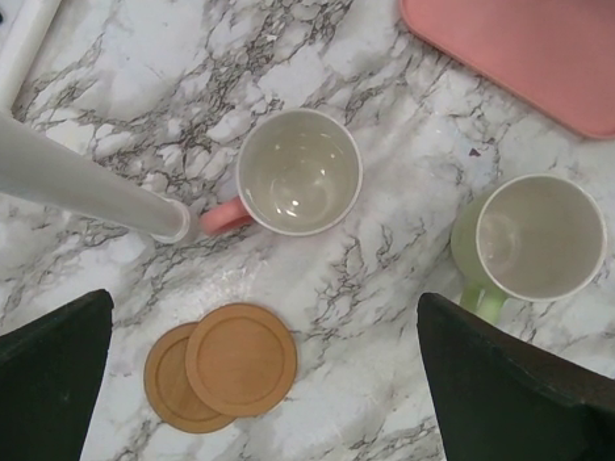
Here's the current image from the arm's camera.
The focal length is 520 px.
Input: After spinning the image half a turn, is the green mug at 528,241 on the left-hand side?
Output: yes
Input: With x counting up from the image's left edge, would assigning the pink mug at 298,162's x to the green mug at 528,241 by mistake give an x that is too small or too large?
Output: too small
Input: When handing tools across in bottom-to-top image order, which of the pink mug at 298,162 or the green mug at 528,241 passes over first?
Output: the green mug
